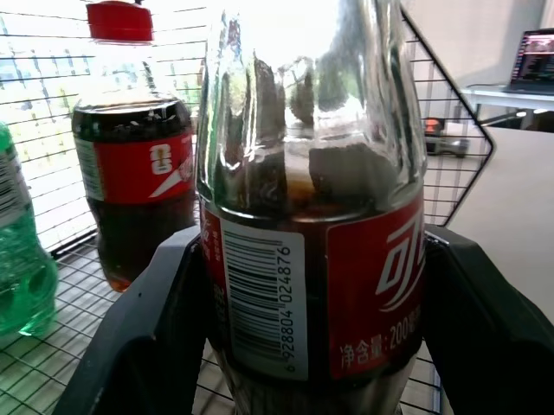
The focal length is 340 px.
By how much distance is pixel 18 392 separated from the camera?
157mm

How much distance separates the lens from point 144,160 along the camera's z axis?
0.168 m

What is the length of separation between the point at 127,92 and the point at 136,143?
2.5 cm

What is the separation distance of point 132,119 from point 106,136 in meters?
0.014

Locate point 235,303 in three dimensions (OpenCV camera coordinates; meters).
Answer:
(-0.008, 0.018, 0.065)

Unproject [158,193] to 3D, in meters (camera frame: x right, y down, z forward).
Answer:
(-0.063, -0.008, 0.178)

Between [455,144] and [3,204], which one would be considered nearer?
[3,204]

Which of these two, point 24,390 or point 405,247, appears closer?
point 405,247

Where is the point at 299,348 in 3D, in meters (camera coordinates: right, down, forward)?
(0.004, 0.025, 0.062)

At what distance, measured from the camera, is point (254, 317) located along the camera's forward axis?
0.209ft

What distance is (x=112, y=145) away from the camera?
16.1 centimetres

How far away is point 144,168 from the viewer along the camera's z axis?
0.169m

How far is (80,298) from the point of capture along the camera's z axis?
212mm

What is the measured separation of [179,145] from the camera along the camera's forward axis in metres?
0.180

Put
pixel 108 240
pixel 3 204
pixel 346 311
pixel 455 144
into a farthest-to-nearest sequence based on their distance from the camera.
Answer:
pixel 455 144 > pixel 108 240 > pixel 3 204 > pixel 346 311

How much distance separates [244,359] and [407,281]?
3.5cm

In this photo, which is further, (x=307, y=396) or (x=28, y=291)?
(x=28, y=291)

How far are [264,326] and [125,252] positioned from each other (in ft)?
0.514

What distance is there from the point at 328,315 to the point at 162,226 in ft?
0.481

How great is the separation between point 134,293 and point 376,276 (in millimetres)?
45

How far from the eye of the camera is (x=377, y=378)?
66 millimetres

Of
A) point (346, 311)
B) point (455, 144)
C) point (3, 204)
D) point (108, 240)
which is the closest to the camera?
point (346, 311)

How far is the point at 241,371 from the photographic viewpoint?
6.9 centimetres
